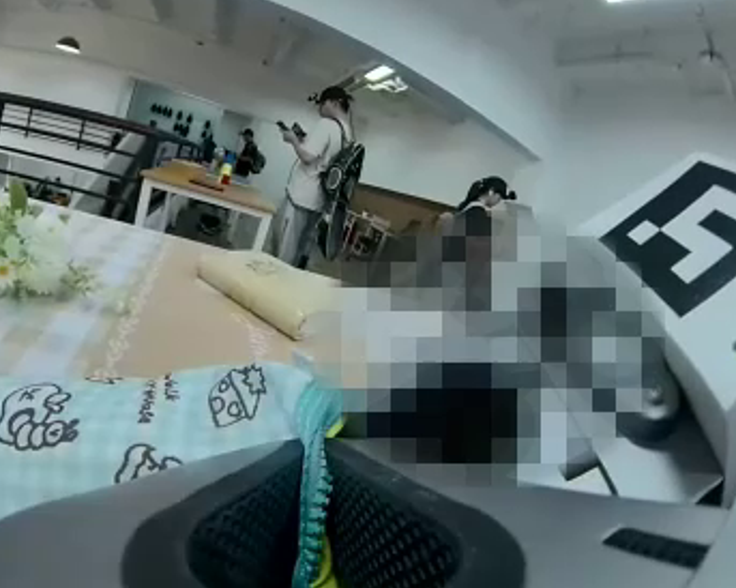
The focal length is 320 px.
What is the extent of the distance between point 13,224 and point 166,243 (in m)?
0.375

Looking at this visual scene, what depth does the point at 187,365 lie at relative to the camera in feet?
0.955

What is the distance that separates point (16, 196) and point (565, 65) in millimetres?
4720

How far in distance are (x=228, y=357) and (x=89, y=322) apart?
6.28 inches

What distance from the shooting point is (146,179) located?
1.468 metres

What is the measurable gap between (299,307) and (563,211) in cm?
384.9

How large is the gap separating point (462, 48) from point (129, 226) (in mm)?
3413

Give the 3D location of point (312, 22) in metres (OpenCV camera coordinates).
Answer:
(-0.378, -2.248, 2.170)

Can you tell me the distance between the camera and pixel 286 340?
0.432 m

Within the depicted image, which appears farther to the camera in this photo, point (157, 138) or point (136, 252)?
point (157, 138)

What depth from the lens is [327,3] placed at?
82.34 inches

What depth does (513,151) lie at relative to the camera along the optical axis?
3.938 metres

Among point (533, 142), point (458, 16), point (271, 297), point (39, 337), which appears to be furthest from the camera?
point (533, 142)

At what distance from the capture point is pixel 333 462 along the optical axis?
0.316ft

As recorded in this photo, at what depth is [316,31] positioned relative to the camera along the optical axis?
232.6cm

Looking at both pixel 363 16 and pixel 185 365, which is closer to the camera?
pixel 185 365

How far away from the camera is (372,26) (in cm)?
231.4

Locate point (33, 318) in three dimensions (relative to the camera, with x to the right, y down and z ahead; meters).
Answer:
(-0.332, 0.028, 0.222)

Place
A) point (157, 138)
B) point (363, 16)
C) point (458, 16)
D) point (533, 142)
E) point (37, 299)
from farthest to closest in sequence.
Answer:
point (533, 142) > point (458, 16) > point (363, 16) > point (157, 138) > point (37, 299)

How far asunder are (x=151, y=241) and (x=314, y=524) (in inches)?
25.19

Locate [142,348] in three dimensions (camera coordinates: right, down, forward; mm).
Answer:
(-227, 58, 279)

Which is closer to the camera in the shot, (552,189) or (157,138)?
(157,138)

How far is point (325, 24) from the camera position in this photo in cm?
217.0
